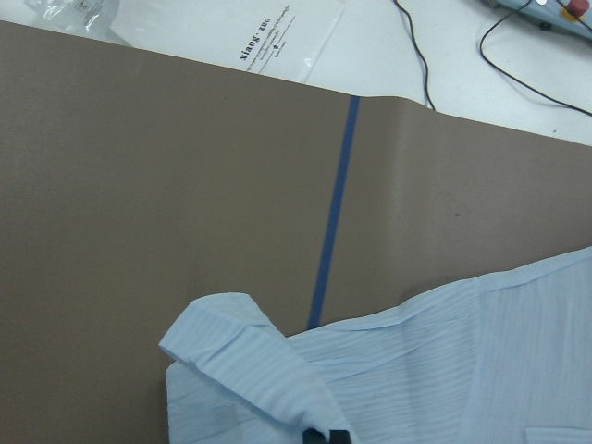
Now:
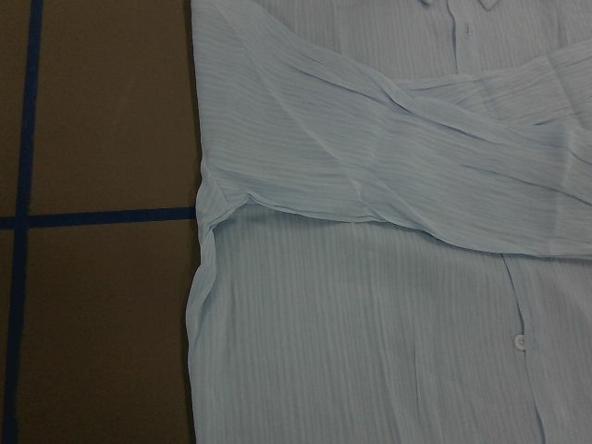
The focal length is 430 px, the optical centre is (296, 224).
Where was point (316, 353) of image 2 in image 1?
out of view
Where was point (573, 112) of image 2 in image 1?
out of view
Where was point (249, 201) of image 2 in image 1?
out of view
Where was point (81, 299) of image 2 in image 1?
out of view
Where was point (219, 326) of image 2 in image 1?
out of view
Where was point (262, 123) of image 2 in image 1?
out of view
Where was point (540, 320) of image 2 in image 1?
out of view
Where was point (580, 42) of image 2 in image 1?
out of view
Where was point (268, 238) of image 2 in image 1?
out of view
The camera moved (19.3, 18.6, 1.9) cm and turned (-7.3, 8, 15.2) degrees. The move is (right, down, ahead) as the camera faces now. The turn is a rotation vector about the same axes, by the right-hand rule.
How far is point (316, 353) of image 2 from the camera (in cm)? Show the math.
Same point in image 1: out of view, so can't triangulate
Depth by eye ≈ 31.8 cm
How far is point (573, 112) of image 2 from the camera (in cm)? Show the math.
Same point in image 1: out of view, so can't triangulate
Depth by eye ≈ 41.5 cm
